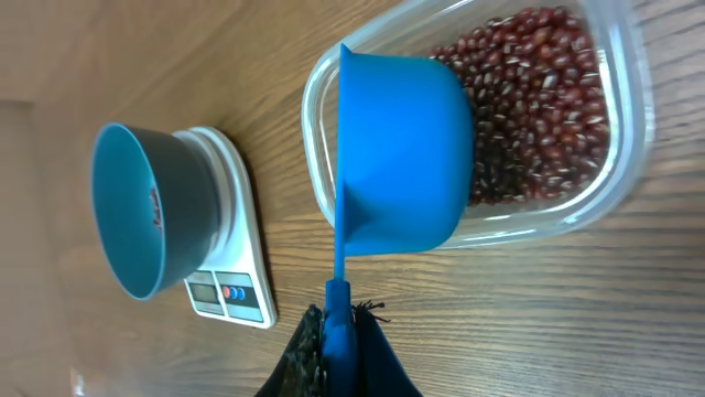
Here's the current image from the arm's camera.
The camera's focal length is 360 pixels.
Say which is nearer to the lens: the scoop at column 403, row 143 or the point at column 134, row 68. The scoop at column 403, row 143
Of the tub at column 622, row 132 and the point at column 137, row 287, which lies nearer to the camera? The tub at column 622, row 132
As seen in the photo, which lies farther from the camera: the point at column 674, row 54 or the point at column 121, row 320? The point at column 121, row 320
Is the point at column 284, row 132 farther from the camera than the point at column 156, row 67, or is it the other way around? The point at column 156, row 67
